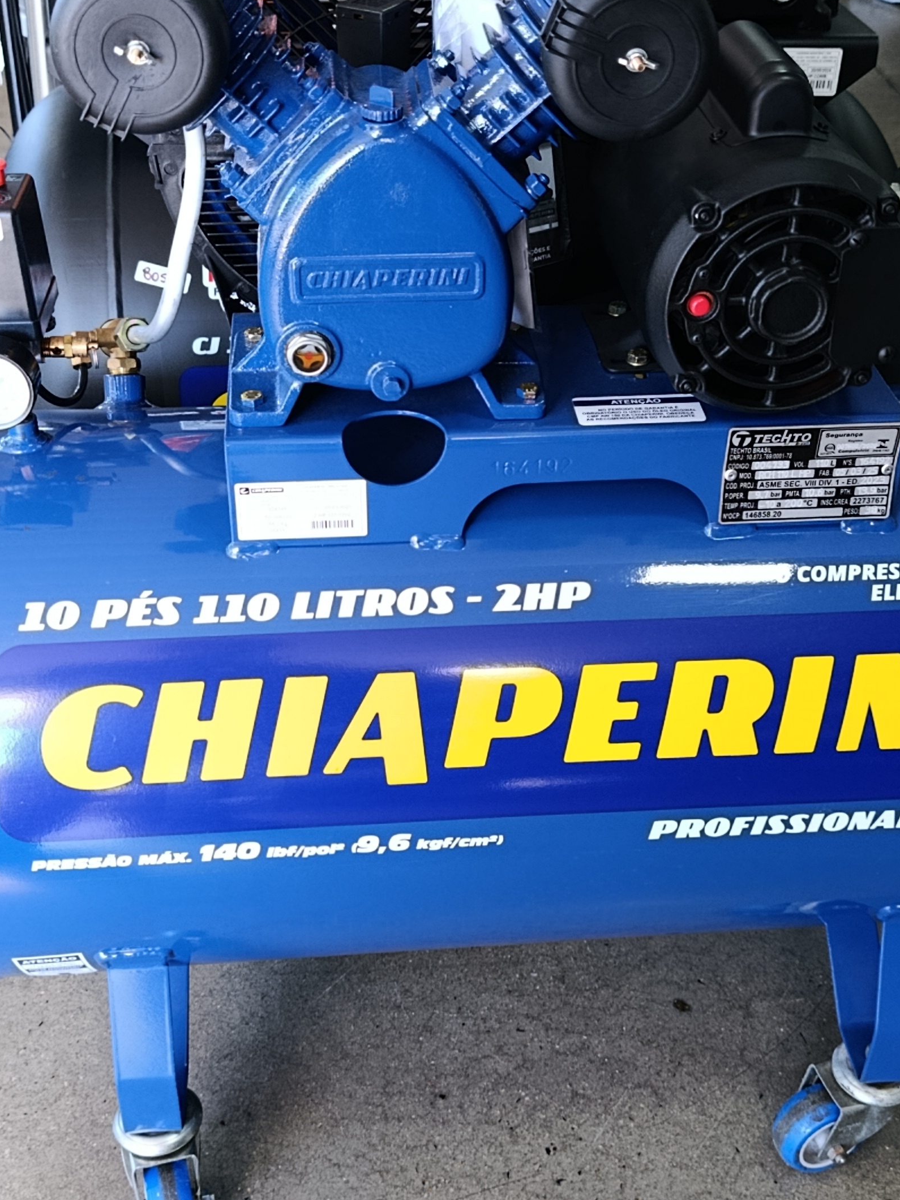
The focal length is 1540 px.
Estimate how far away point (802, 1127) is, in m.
1.177
